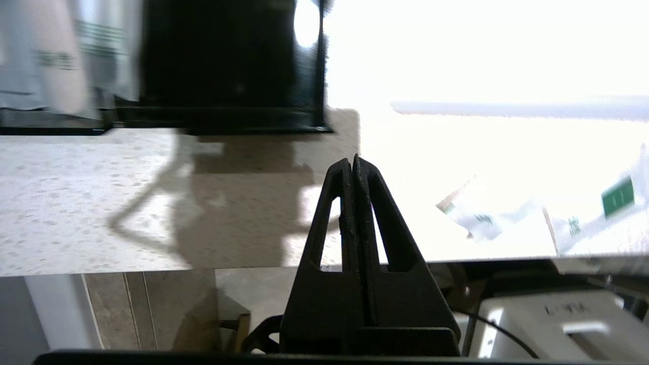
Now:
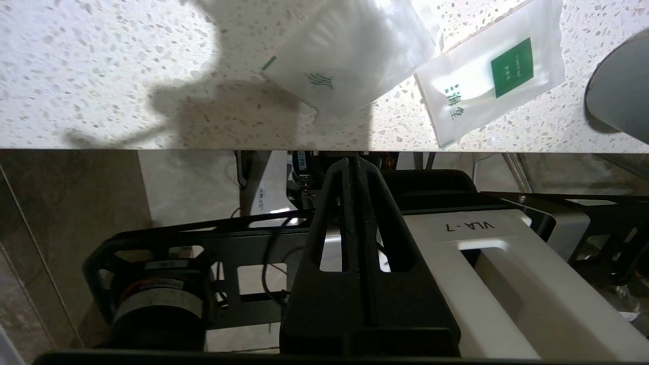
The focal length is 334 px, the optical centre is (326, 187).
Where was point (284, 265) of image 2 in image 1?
hidden
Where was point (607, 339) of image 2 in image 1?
out of view
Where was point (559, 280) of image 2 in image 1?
out of view
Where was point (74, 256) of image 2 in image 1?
[170, 326]
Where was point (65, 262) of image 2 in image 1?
[164, 332]
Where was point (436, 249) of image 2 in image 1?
[543, 332]
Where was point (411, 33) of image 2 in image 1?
[543, 181]
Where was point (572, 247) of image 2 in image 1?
out of view
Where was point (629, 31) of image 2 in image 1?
out of view
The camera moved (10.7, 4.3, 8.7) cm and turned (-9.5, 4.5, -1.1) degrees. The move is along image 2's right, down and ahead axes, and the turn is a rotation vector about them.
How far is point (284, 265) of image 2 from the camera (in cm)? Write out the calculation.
Same point in image 1: hidden, so can't triangulate
Depth ≈ 37.7 cm
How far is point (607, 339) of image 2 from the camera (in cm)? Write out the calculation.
Same point in image 1: out of view, so can't triangulate
Depth ≈ 26.6 cm
